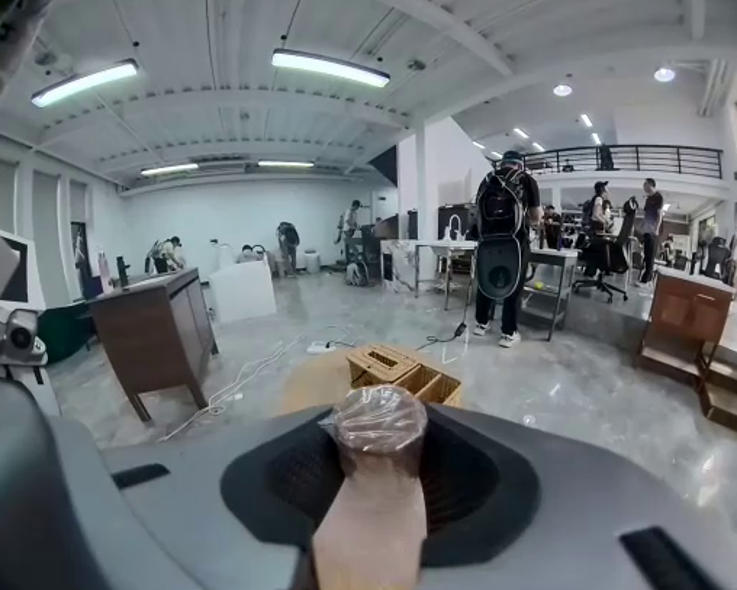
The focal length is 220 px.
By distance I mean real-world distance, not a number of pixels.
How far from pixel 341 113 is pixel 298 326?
305.0cm

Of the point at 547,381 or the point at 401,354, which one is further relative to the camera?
the point at 547,381

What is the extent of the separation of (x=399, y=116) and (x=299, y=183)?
3349 millimetres

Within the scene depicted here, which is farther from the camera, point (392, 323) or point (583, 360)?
point (392, 323)

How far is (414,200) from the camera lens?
396.4 cm

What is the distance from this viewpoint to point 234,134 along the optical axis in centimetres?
316.2

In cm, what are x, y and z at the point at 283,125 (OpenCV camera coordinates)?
(-151.8, -297.5, 320.1)

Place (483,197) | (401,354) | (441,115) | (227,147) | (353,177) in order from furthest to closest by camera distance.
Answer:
(353,177)
(227,147)
(441,115)
(483,197)
(401,354)

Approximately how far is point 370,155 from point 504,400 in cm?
499.0

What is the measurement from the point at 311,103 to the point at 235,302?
114.63 inches

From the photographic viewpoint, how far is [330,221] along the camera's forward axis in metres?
5.926

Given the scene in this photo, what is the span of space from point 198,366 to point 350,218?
15.068 feet

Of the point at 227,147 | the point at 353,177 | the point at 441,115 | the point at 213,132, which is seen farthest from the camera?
the point at 353,177

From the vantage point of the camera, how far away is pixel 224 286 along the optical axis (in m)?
2.397

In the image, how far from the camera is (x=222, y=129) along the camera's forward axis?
2914 mm

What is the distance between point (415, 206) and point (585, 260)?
2968mm

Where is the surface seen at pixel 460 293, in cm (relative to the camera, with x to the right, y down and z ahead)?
(136.5, -2.7, 307.7)

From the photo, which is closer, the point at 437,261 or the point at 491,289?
the point at 491,289

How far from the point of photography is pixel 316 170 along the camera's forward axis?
5.325 metres

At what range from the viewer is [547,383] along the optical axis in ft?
3.574

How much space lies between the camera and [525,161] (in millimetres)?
5921

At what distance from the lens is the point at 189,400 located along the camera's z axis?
1116 millimetres

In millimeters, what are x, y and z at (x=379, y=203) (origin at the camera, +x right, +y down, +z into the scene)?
(301, -2697, 6186)
